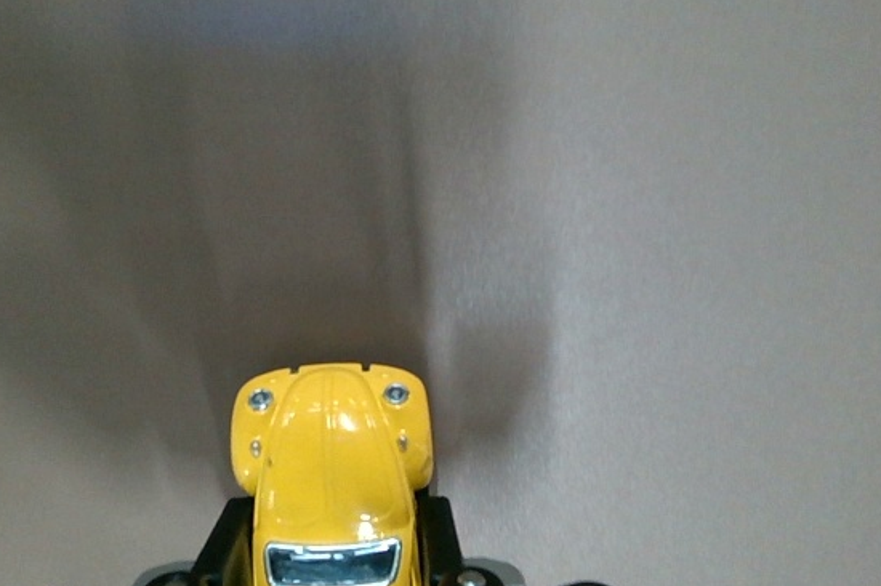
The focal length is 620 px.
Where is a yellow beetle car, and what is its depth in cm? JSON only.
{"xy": [332, 442], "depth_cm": 12.8}
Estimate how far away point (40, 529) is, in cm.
16.3
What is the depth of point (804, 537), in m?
0.157
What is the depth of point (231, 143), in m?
0.141
